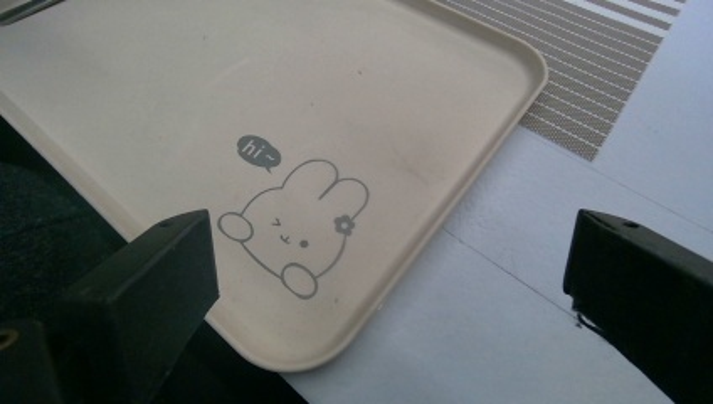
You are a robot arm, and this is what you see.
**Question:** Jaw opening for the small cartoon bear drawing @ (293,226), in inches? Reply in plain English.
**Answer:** 2.6 inches

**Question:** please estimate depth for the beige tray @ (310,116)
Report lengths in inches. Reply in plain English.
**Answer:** It's about 9.4 inches away.

